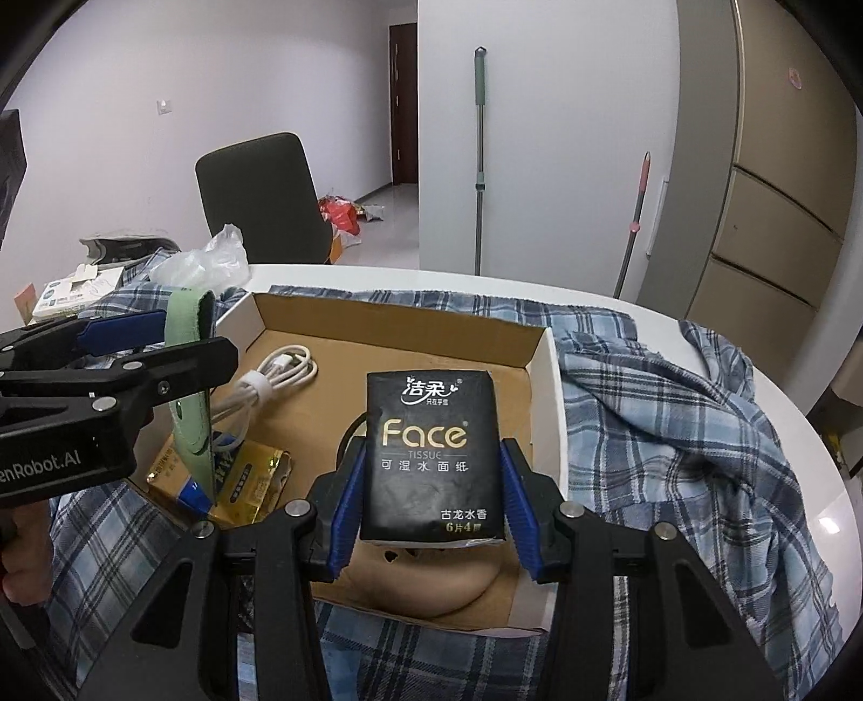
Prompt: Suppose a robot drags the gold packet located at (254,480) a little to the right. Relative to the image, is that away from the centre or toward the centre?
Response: Toward the centre

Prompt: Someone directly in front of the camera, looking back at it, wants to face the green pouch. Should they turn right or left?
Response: Right

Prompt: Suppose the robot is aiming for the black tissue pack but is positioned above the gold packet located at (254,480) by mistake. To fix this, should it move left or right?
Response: Right

